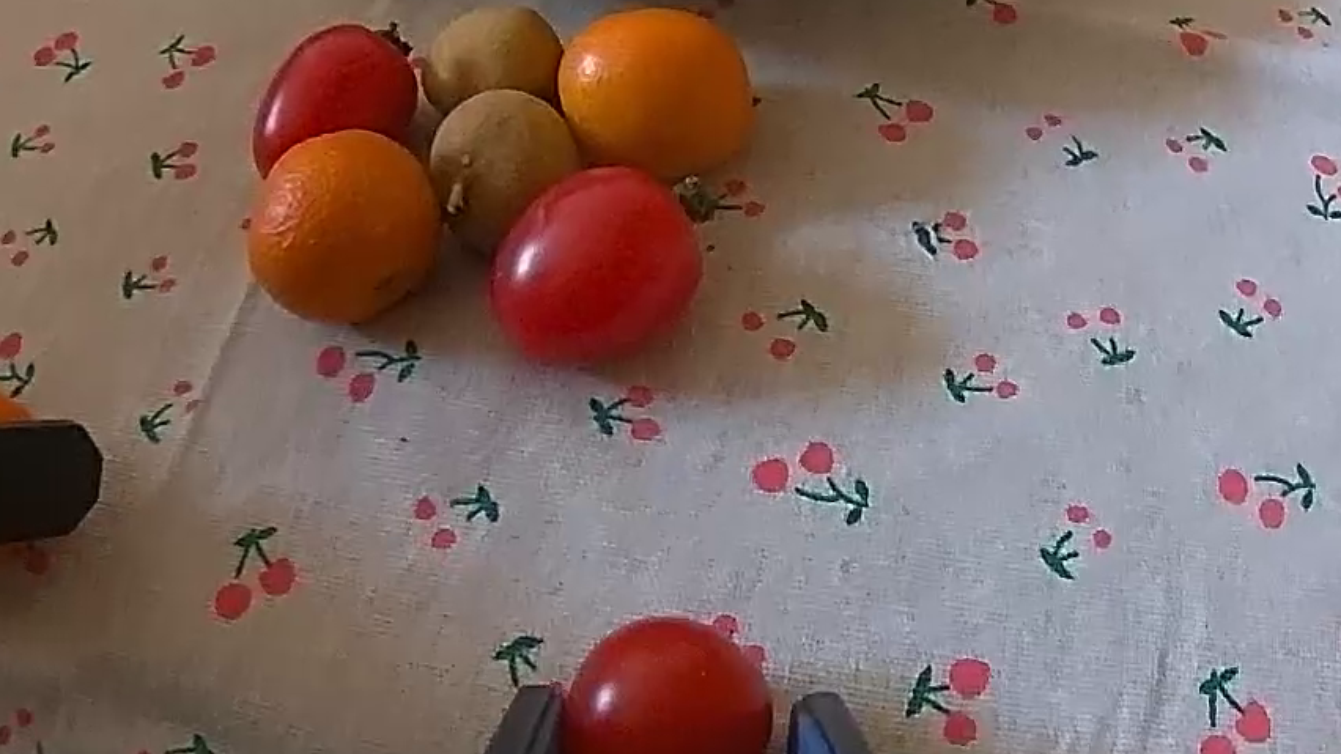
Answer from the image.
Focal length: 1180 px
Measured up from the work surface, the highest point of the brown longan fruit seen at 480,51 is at 2 cm.
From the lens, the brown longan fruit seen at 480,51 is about 21 cm away.
